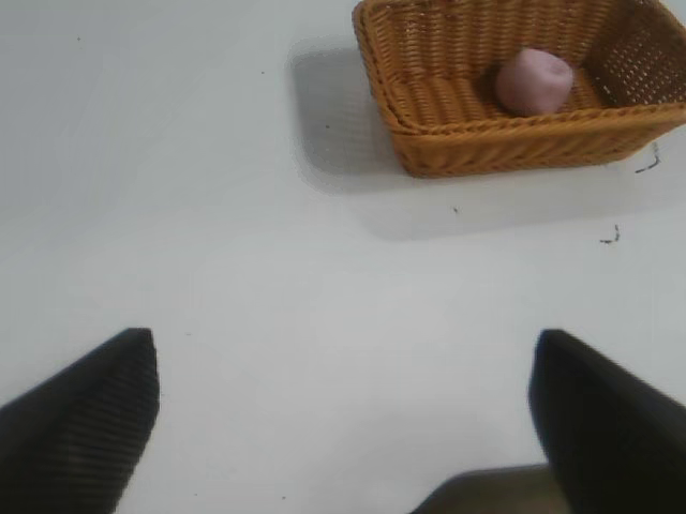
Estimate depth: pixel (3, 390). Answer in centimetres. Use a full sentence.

In this image, the depth of pixel (3, 390) is roughly 33.6 cm.

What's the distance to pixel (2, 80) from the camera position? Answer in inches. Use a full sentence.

From where the picture was taken, pixel (2, 80) is about 19.4 in away.

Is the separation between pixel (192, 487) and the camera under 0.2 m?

no

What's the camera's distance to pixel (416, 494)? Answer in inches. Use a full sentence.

The range from the camera to pixel (416, 494) is 12.0 in.

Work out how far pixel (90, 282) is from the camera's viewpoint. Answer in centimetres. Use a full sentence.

The camera is separated from pixel (90, 282) by 38.0 cm.

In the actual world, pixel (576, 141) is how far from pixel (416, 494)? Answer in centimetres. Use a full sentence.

The segment joining pixel (576, 141) and pixel (416, 494) has a length of 26.5 cm.

